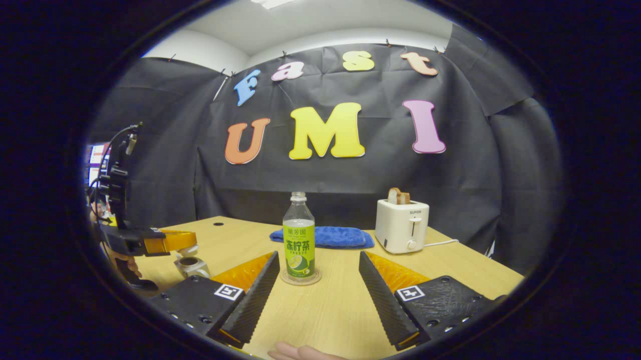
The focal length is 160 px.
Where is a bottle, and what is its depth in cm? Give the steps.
Pixel: (299, 224)
Opposite edges: (283, 236), (314, 236)
Span in the image = 314 - 283 = 31 px
Real span: about 5.5 cm
Depth = focal length * real span / span in the image = 160 * 5.5 / 31 = 28.4 cm
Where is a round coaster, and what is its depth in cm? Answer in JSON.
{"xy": [314, 278], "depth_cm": 29.1}
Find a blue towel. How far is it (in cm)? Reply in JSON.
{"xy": [334, 238], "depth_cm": 49.1}
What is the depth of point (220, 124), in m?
0.940
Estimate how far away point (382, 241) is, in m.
0.443
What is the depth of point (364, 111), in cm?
65.8
